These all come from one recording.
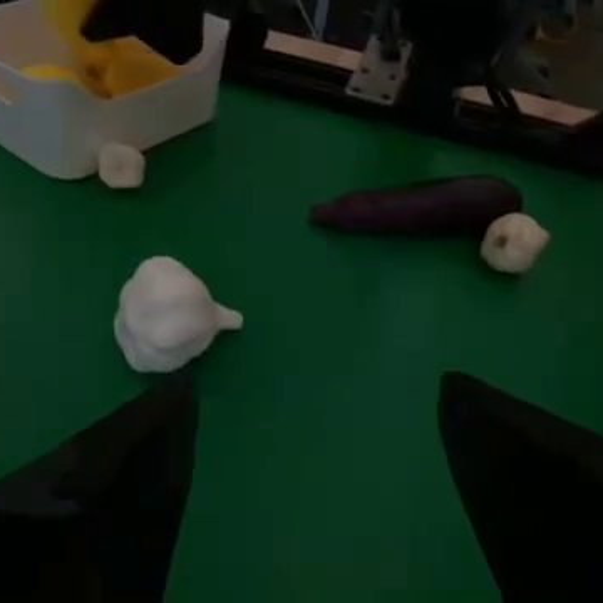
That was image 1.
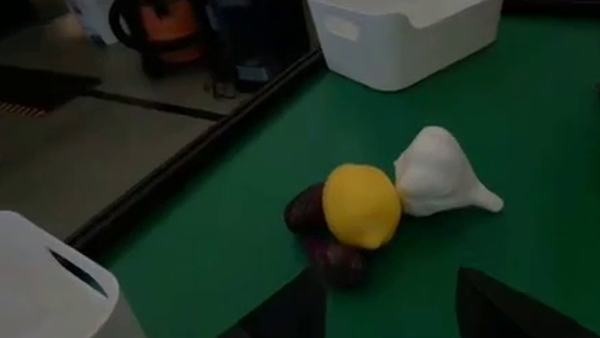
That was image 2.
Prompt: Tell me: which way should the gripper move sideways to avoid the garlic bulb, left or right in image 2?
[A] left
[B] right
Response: A

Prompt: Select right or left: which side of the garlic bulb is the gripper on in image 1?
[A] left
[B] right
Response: B

